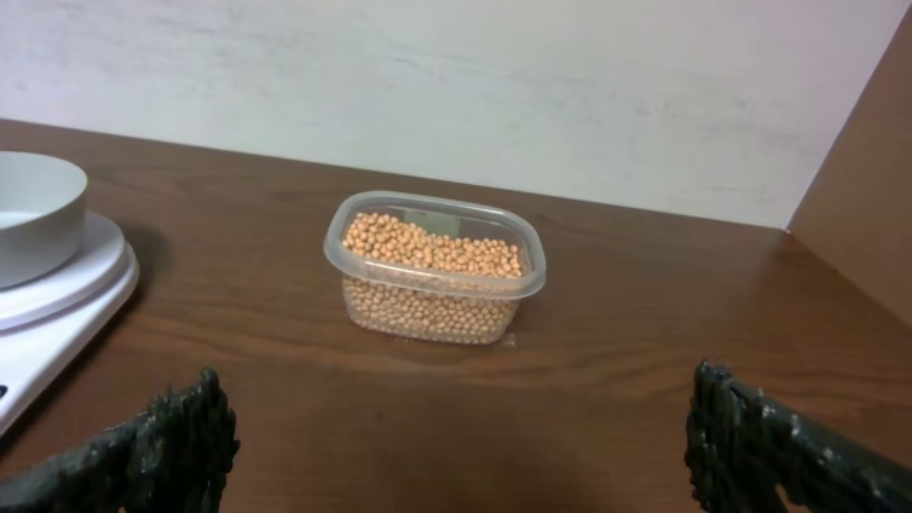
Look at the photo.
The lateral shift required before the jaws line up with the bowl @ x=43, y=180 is 28.4 cm to the left.
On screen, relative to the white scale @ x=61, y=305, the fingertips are lower.
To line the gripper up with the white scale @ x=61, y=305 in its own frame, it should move 23.6 cm to the left and 7.2 cm down.
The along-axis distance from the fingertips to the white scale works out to 16.5 cm.
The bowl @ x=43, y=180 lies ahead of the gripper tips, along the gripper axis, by 23.6 cm.
